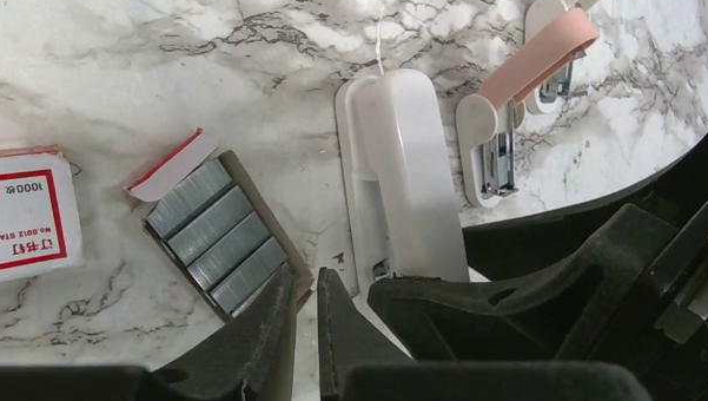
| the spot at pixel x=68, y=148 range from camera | 163 mm |
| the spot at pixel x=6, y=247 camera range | 140 mm |
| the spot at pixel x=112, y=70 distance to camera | 169 mm |
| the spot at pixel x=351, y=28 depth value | 229 mm |
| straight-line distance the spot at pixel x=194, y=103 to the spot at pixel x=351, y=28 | 82 mm |
